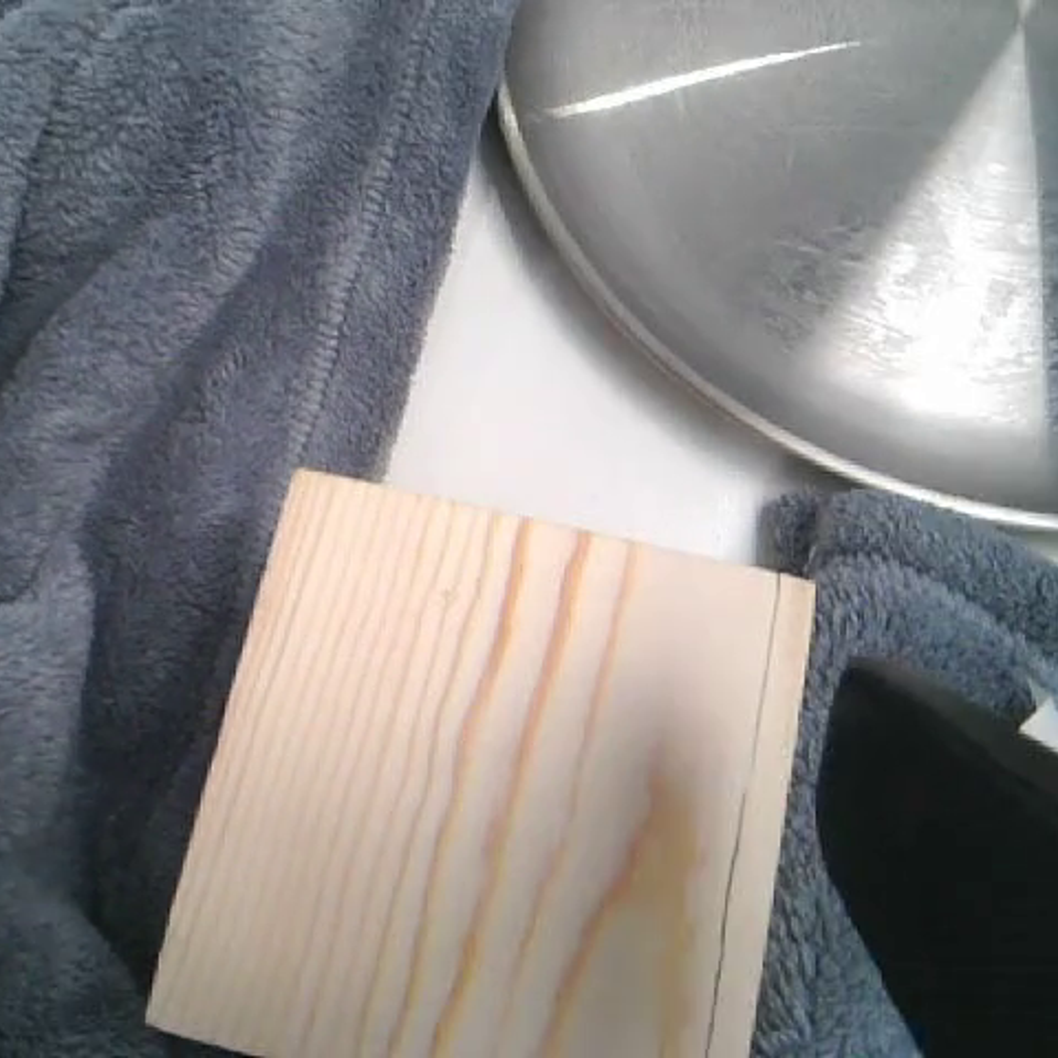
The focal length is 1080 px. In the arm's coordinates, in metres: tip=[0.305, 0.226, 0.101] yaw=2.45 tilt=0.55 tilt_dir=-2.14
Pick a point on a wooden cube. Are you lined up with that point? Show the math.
Wooden cube: pixel (501, 792)
Going straight down, the gripper lands at: (414, 769)
Offset right in the picture ≈ 0.013 m
Offset up in the picture ≈ -0.003 m
Picture right, in the arm's axes = (cos(yaw), sin(yaw)) = (cos(2.45), sin(2.45)) = (-0.770, 0.638)
Picture up, in the arm's axes = (-sin(yaw), cos(yaw)) = (-0.638, -0.770)
Move = offset right · picture right + offset up · picture up = 0.013 · (-0.770, 0.638) + (-0.003) · (-0.638, -0.770) = (-0.008, 0.011) m
Goal = tip + move = (0.305, 0.226) + (-0.008, 0.011) = (0.297, 0.237) m
Length of the move = √((-0.008)² + 0.011²) = 0.014 m
Lined up (within 0.02 m)? 0.014 < 0.02, so yes
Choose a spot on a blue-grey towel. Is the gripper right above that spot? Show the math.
Blue-grey towel: pixel (131, 331)
Going straight down, the gripper lands at: (414, 769)
Offset right in the picture ≈ -0.063 m
Offset up in the picture ≈ 0.085 m
Picture right, in the arm's axes = (cos(yaw), sin(yaw)) = (cos(2.45), sin(2.45)) = (-0.770, 0.638)
Picture up, in the arm's axes = (-sin(yaw), cos(yaw)) = (-0.638, -0.770)
Move = offset right · picture right + offset up · picture up = -0.063 · (-0.770, 0.638) + 0.085 · (-0.638, -0.770) = (-0.006, -0.106) m
Goal = tip + move = (0.305, 0.226) + (-0.006, -0.106) = (0.299, 0.120) m
Length of the move = √((-0.006)² + (-0.106)²) = 0.106 m
Lined up (within 0.02 m)? 0.106 ≥ 0.02, so no
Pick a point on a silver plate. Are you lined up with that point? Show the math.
Silver plate: pixel (812, 223)
Going straight down, the gripper lands at: (414, 769)
Offset right in the picture ≈ 0.090 m
Offset up in the picture ≈ 0.122 m
Picture right, in the arm's axes = (cos(yaw), sin(yaw)) = (cos(2.45), sin(2.45)) = (-0.770, 0.638)
Picture up, in the arm's axes = (-sin(yaw), cos(yaw)) = (-0.638, -0.770)
Move = offset right · picture right + offset up · picture up = 0.090 · (-0.770, 0.638) + 0.122 · (-0.638, -0.770) = (-0.147, -0.037) m
Goal = tip + move = (0.305, 0.226) + (-0.147, -0.037) = (0.158, 0.189) m
Length of the move = √((-0.147)² + (-0.037)²) = 0.152 m
Lined up (within 0.02 m)? 0.152 ≥ 0.02, so no
